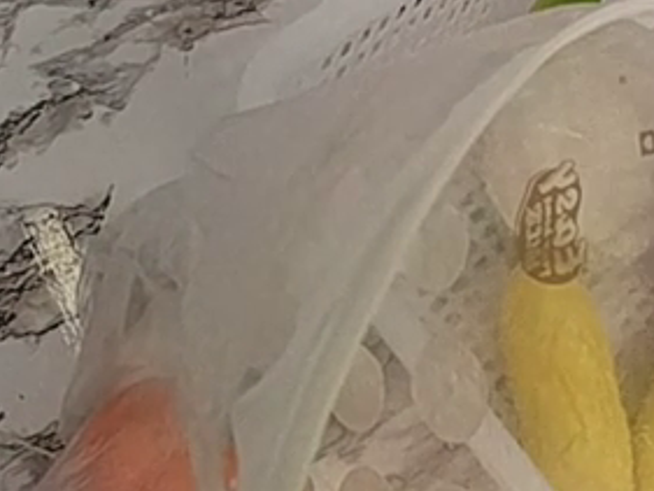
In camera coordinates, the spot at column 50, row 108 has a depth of 339 millimeters.
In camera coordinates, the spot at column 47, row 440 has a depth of 301 millimeters.
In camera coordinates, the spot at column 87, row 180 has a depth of 335 millimeters.
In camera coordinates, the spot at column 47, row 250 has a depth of 322 millimeters.
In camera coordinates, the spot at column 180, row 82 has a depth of 361 millimeters.
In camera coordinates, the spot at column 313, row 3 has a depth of 395 millimeters.
